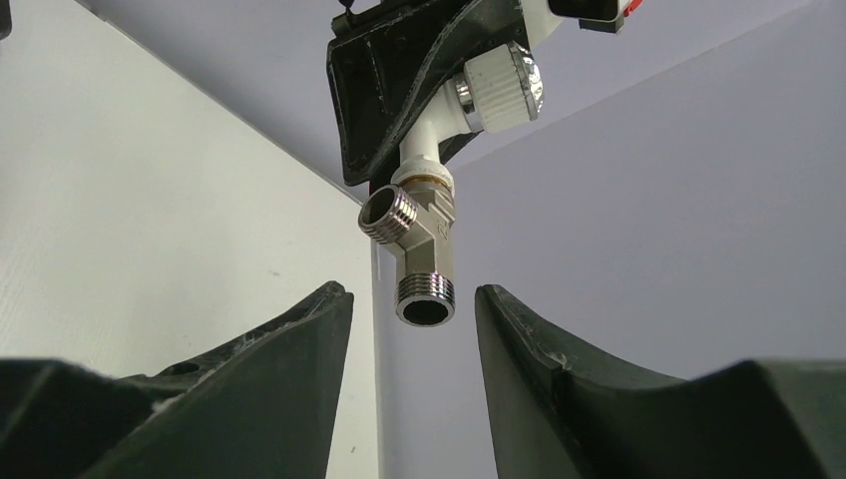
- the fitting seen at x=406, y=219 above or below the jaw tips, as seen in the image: above
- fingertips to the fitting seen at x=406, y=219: 0.025 metres
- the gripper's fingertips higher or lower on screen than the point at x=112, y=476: higher
